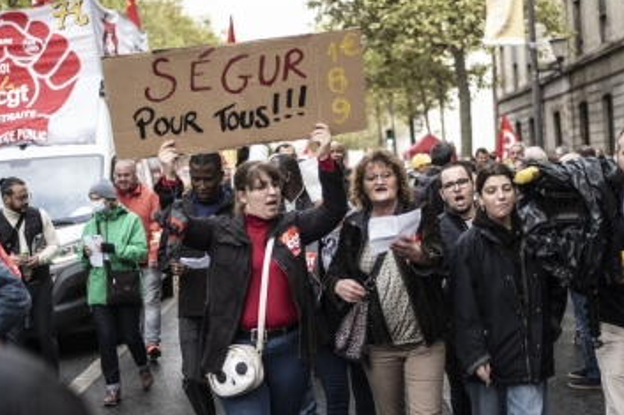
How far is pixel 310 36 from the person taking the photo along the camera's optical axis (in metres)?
6.15

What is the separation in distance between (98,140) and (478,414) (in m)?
8.41

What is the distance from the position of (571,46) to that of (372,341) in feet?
119

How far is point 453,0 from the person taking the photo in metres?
32.5

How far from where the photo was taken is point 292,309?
5.42 meters

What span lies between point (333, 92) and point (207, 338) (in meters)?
1.54

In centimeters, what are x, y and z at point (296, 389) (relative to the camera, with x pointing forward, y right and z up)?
(546, -8, -87)

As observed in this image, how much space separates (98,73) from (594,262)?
953 cm

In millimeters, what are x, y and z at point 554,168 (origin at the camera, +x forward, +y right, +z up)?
(5286, 1109, 177)

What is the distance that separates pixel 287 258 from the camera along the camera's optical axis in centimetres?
539

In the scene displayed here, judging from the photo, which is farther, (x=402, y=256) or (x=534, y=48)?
(x=534, y=48)

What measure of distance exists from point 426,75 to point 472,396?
1521 inches

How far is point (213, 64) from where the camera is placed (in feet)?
20.4

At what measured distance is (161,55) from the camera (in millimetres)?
6253

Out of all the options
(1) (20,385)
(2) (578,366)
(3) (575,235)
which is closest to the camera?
(1) (20,385)

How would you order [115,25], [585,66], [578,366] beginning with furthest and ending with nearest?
[585,66] → [115,25] → [578,366]

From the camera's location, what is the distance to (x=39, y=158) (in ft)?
43.5

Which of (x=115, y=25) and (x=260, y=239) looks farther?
(x=115, y=25)

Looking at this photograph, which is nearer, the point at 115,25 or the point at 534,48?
the point at 115,25

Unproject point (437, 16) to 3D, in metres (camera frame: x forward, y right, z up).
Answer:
(32.28, 3.49, 5.30)

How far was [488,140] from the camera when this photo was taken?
211 ft

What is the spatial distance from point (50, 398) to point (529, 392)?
13.9ft

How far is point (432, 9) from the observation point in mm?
32795
